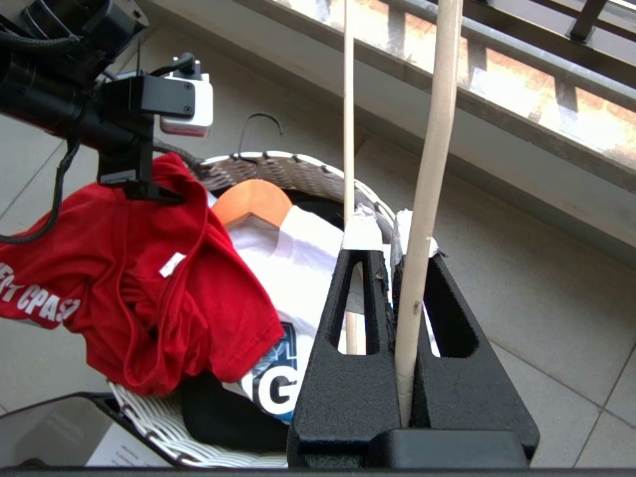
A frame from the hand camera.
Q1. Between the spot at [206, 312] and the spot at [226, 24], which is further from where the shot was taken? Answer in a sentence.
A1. The spot at [226, 24] is the farther one.

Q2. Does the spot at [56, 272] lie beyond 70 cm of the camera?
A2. Nope

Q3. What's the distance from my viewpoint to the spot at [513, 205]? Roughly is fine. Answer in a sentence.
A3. It's roughly 76 cm from the lens.

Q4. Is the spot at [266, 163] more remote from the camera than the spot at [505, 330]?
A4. Nope

